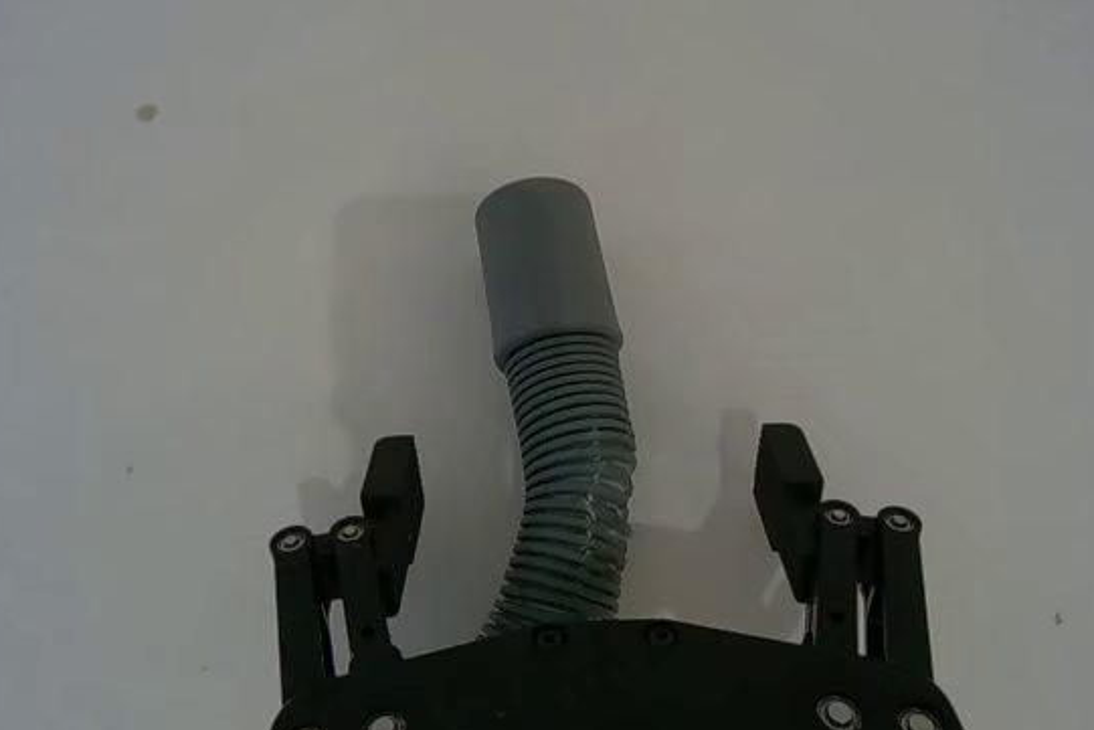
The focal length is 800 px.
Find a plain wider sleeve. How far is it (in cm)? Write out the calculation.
Location: (544, 269)
Edge pixels: (485, 278), (604, 257)
Apparent span = sqrt((604 - 485)^2 + (278 - 257)^2) = 121 px
Real span ≈ 2.5 cm
Distance = focal length * real span / apparent span = 800 * 2.5 / 121 = 16.5 cm
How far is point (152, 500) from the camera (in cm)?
17.2
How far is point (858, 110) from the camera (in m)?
0.200
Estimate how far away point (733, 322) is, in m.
0.180
